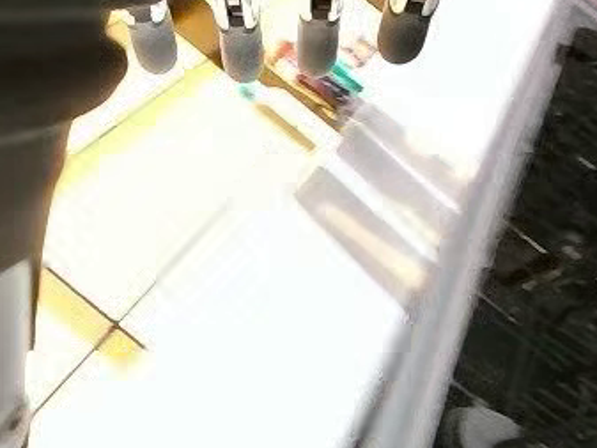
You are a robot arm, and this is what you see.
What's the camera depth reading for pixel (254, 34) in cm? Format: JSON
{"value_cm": 17.6}
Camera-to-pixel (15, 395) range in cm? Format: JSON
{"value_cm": 7.1}
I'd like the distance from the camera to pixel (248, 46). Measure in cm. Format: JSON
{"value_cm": 17.9}
